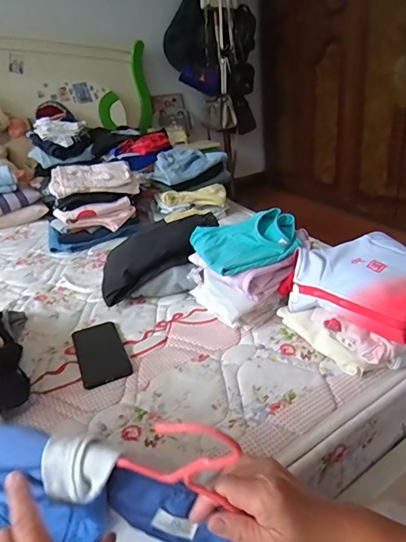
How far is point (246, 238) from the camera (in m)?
0.83
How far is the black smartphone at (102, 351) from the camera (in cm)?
74.4
